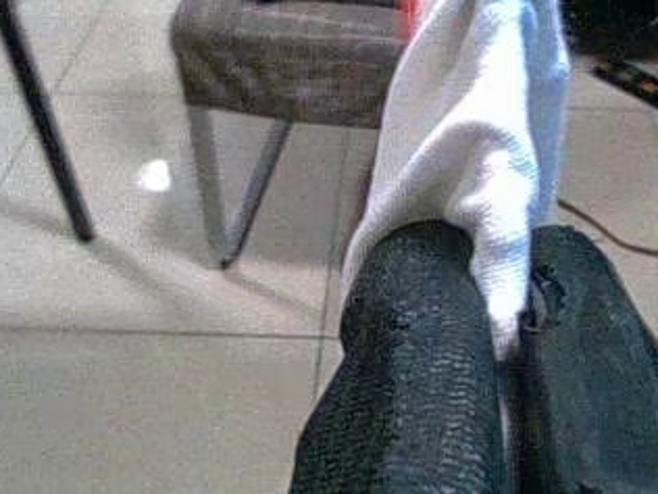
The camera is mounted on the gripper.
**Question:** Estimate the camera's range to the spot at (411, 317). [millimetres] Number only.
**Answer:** 70

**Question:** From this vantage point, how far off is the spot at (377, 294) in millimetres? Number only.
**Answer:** 75

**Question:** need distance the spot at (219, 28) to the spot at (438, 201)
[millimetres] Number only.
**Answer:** 955

